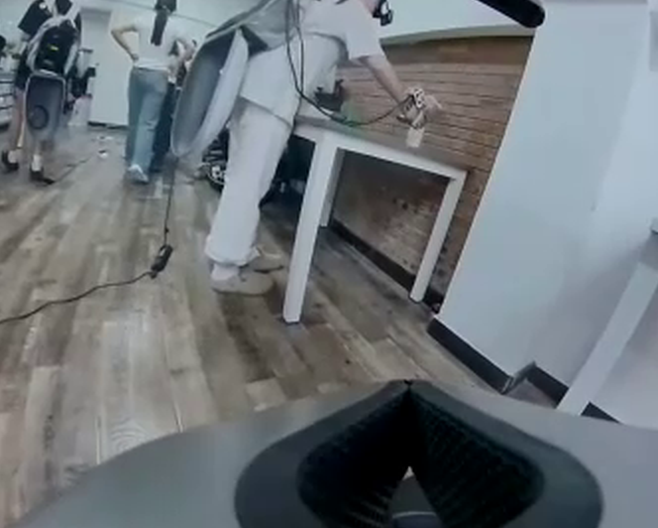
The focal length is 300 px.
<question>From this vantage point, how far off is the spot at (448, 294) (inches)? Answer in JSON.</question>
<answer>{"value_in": 46.4}</answer>
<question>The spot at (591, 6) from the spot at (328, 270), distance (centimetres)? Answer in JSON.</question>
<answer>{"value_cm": 170.0}</answer>
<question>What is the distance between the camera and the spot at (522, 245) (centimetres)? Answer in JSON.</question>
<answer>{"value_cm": 88.8}</answer>
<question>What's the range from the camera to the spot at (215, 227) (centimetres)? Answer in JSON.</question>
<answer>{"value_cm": 118.6}</answer>
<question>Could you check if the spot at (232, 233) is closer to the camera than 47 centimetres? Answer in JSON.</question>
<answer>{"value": false}</answer>
